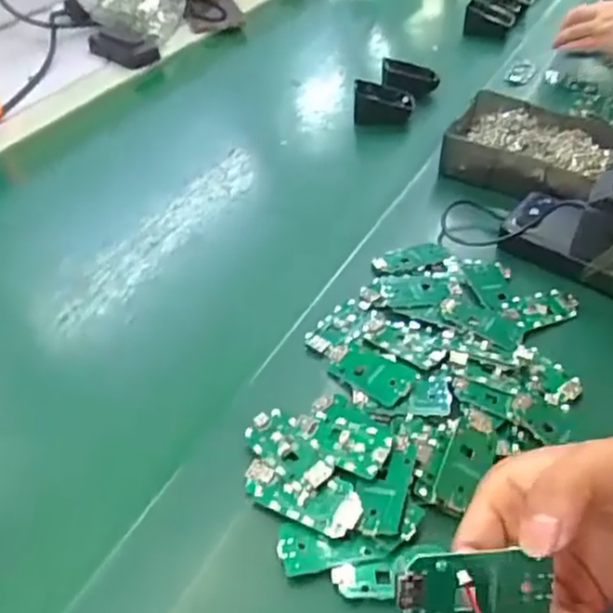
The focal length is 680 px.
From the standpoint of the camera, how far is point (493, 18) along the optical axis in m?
0.972

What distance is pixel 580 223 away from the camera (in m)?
0.528

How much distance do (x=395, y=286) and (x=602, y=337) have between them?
0.166 meters

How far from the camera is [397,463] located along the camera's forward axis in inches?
15.76

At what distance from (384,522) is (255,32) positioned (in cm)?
87.6

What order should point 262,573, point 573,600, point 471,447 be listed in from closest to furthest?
point 573,600 < point 262,573 < point 471,447

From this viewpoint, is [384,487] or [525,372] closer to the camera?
[384,487]

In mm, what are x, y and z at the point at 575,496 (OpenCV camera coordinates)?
(105, 74, 260)

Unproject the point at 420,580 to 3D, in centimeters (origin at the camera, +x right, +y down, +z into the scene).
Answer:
(4.3, 10.4, 25.5)

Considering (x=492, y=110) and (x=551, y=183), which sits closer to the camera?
(x=551, y=183)

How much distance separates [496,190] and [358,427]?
32.4 cm

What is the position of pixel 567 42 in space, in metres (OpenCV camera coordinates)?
(0.327, -0.331, 0.834)

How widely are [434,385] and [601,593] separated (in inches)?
7.09

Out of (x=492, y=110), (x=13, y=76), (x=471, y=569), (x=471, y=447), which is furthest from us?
(x=13, y=76)

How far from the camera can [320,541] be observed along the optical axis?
0.375 m

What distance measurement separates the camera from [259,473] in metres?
0.408

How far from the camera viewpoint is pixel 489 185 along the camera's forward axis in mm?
643

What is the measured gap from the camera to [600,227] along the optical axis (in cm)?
51.4

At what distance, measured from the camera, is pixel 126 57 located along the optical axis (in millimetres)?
884

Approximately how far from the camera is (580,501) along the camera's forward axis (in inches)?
10.24

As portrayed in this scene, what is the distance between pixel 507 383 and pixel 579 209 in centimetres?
16.5

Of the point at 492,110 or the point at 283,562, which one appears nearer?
the point at 283,562

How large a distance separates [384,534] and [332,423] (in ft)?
0.266
